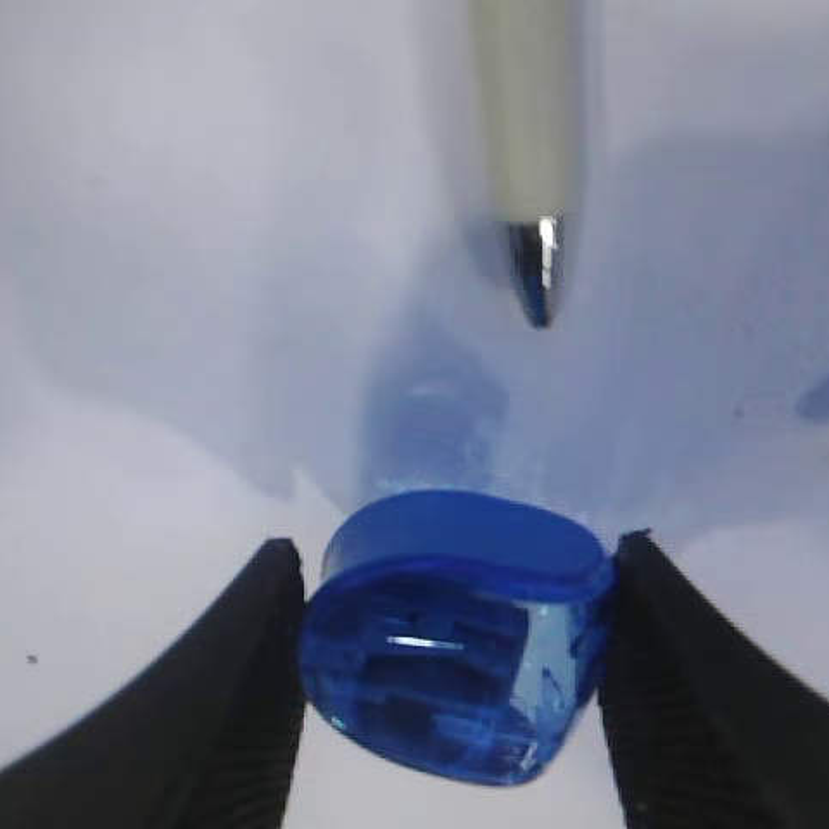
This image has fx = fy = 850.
Prompt: Planning a pinch grasp: is the translucent blue rounded pencil sharpener narrower than the 3 in finger gap? Answer yes or no.
Response: yes

